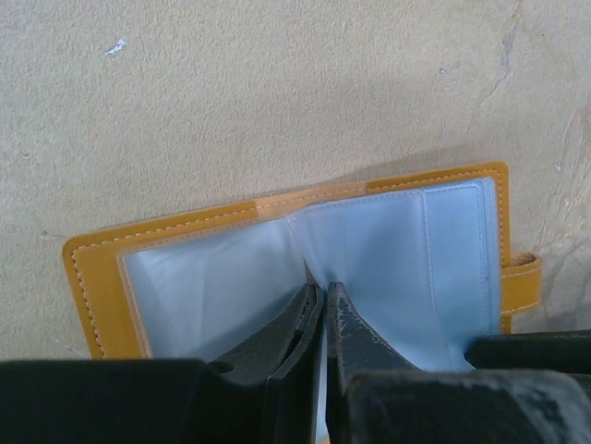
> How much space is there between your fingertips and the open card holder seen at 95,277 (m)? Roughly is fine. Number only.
0.08
